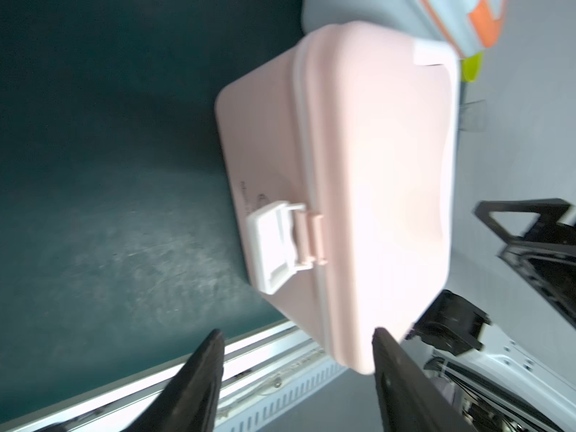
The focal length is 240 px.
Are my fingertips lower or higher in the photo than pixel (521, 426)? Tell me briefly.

In the photo, the fingertips appear higher than pixel (521, 426).

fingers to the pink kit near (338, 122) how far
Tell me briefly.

Approximately 98 millimetres.

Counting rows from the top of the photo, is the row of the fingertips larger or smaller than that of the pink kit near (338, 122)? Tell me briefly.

The row number is larger for the fingertips.

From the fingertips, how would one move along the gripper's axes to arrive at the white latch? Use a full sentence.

Travel 8 millimetres to the left, 5 millimetres up and 54 millimetres forward.

